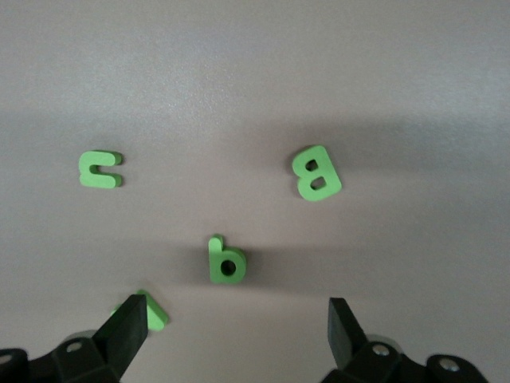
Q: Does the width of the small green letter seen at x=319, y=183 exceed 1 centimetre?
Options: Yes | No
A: Yes
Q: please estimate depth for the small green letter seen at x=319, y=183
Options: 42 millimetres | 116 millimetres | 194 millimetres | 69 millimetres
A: 194 millimetres
